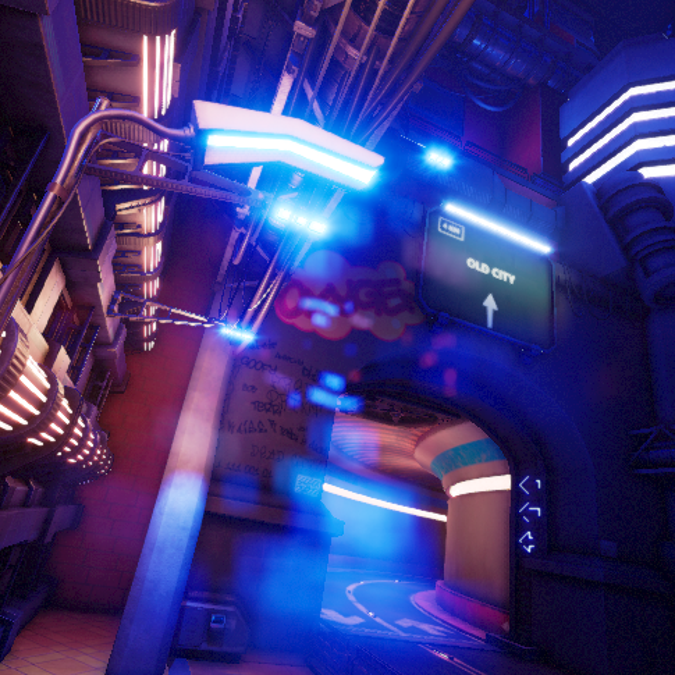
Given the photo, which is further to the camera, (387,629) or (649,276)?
(649,276)

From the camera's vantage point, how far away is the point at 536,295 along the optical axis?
22.4m

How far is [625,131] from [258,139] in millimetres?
37596

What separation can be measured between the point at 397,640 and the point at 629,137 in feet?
112

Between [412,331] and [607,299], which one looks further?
[607,299]

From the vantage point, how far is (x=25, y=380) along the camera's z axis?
162 inches

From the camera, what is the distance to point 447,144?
2756 cm

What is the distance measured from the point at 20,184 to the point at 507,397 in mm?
22786

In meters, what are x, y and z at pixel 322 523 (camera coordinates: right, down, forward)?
(-0.54, 6.25, 14.74)

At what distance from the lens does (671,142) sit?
3042 centimetres

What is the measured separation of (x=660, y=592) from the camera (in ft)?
63.5

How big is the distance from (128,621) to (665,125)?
3925 cm

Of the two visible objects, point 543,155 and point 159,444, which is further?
point 543,155

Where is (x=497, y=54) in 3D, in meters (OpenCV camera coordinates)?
(13.78, -24.44, 39.58)

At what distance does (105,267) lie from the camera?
25.4ft

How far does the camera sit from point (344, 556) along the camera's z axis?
167ft

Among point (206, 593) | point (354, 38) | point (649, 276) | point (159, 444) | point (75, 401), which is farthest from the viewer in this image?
point (649, 276)

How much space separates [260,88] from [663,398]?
2447 centimetres

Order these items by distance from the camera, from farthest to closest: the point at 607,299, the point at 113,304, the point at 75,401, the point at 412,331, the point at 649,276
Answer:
the point at 607,299
the point at 649,276
the point at 412,331
the point at 113,304
the point at 75,401

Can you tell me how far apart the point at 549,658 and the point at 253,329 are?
2040 cm

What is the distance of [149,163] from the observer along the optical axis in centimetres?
755

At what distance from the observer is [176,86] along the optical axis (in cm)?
950

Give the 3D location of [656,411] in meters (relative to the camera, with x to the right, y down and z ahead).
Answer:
(16.80, 3.94, 23.98)
